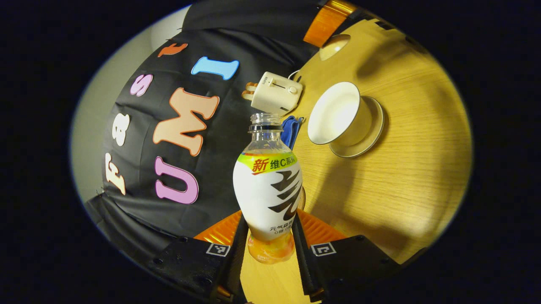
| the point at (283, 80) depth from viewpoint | 41.3 centimeters. |
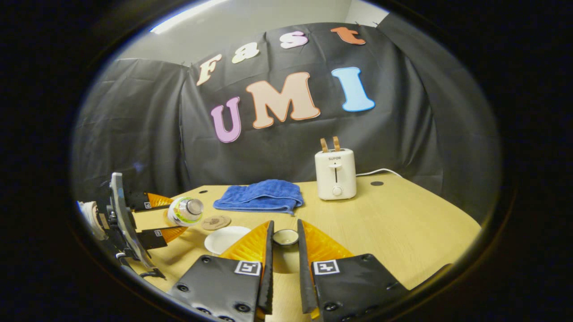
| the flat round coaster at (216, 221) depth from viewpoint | 37.3 centimeters. |
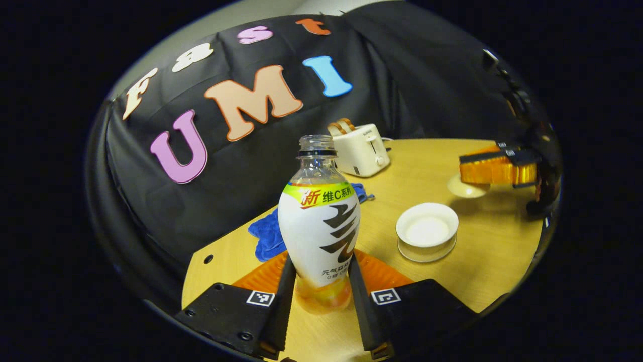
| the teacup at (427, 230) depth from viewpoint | 16.5 centimeters. |
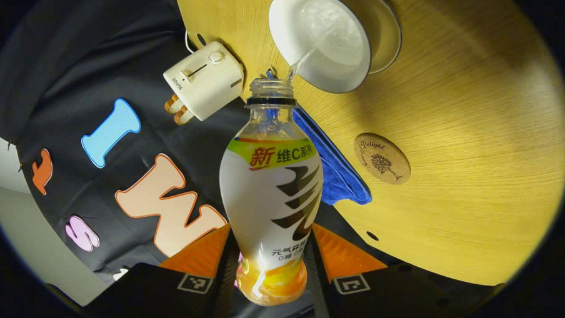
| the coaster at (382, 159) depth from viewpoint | 25.0 centimeters. |
